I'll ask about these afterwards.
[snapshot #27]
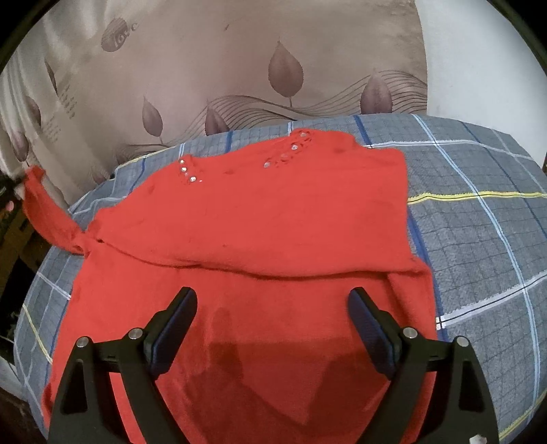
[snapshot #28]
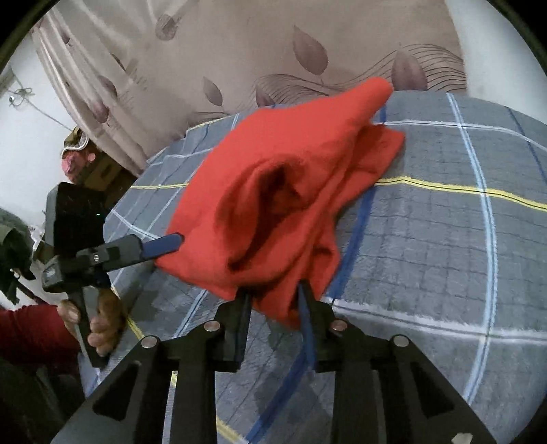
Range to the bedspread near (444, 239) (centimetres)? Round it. roughly 10 centimetres
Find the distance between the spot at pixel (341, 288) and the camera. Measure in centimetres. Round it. roughly 12 centimetres
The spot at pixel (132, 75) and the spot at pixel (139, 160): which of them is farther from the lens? the spot at pixel (139, 160)
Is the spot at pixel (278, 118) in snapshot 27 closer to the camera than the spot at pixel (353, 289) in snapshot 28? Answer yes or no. no
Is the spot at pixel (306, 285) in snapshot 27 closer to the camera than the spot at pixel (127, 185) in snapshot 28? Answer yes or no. yes
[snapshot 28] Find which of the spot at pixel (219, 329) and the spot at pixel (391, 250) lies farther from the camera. the spot at pixel (391, 250)
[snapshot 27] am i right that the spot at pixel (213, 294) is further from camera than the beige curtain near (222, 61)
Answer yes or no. no
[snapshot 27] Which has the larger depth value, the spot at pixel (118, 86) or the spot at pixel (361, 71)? the spot at pixel (118, 86)
